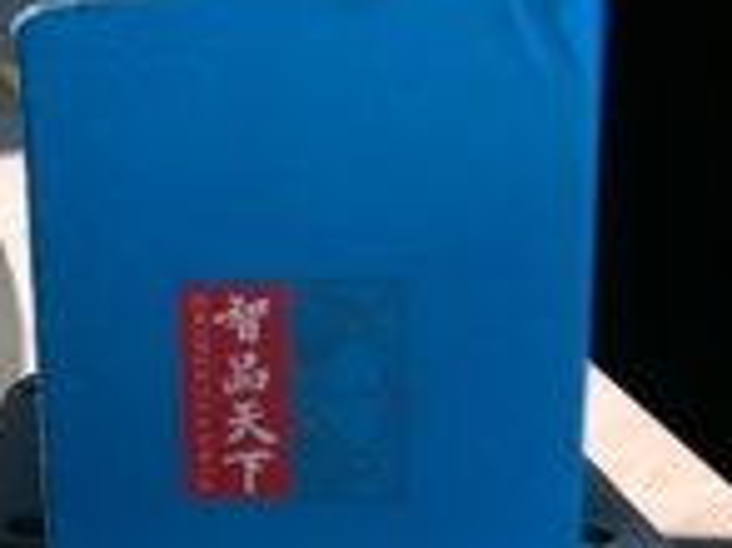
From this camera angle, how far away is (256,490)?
68mm

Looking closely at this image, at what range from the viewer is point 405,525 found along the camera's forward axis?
0.068 meters

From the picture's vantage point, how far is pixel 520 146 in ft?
0.219

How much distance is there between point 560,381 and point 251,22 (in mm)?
28

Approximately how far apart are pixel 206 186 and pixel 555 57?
0.84 inches

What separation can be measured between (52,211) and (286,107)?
0.016 m

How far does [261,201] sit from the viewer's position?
0.217 ft

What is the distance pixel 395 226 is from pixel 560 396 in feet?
0.047

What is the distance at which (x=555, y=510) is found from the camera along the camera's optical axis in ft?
0.226

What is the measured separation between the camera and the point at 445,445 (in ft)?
0.223

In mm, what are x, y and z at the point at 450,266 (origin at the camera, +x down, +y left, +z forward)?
(0, -5, 67)

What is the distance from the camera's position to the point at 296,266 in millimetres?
66

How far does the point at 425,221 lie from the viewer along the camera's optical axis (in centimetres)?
6.7

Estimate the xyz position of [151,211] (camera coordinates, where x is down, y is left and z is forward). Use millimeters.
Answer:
(-4, 13, 66)

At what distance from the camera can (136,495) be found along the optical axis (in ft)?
0.220

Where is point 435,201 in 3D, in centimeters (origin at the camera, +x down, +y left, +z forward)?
(-0.4, -0.4, 6.7)
